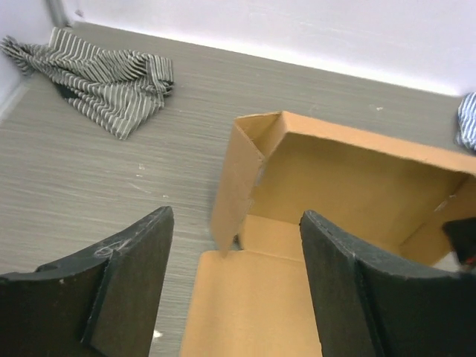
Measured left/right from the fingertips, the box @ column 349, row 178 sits 0.15 metres right.
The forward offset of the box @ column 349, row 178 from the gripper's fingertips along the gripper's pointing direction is 0.16 metres.
